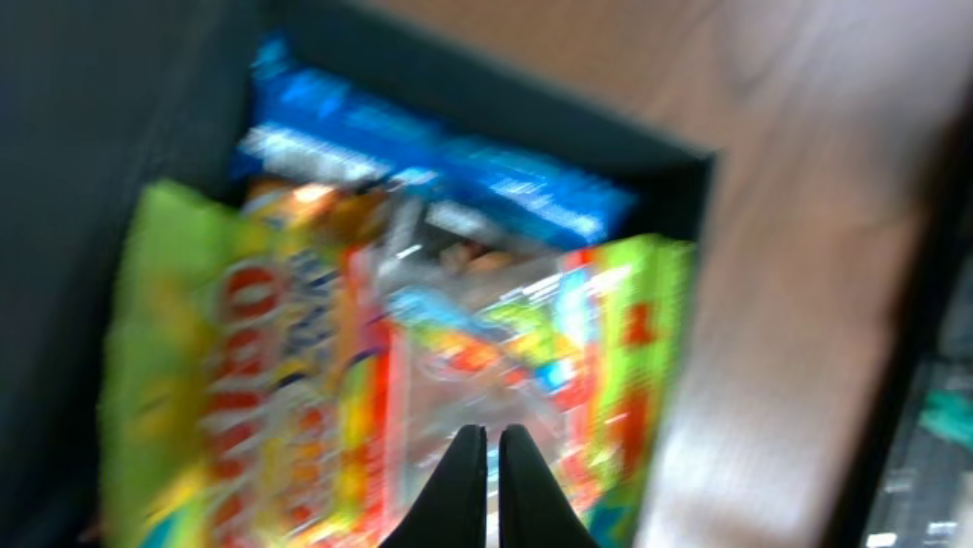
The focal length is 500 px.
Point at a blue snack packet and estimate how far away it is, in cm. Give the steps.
Position in the image: (329, 134)
Edges: (255, 107), (612, 185)
Size in pixels = sqrt((612 - 255)^2 + (185 - 107)^2) = 365 px
Real size: about 14.8 cm
Distance from the camera = focal length * real size / size in pixels = 500 * 14.8 / 365 = 20.3 cm
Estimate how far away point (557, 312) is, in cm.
17.7
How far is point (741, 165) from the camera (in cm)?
29.6
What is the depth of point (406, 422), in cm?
15.3
